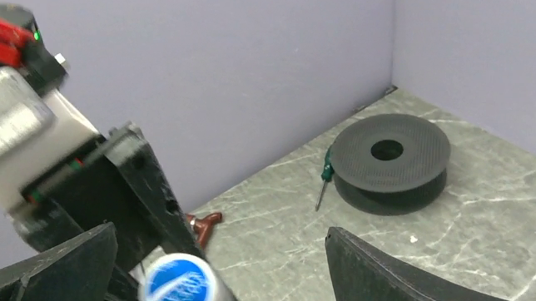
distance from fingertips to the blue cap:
2.7 cm
